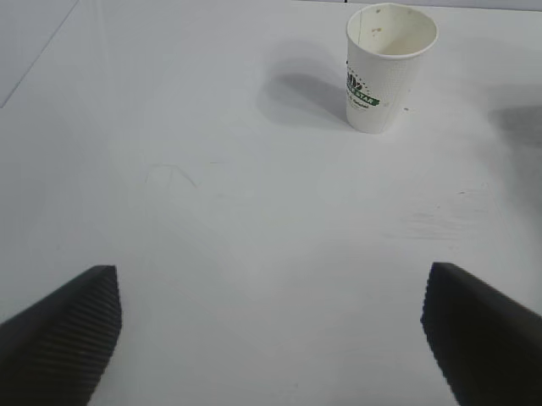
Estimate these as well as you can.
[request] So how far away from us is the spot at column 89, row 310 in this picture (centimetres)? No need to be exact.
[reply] 10 cm
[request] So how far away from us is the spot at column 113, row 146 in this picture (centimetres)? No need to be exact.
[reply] 48 cm
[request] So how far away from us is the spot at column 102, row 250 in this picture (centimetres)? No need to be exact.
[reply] 40 cm
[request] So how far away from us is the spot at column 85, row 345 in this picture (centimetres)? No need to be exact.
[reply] 10 cm
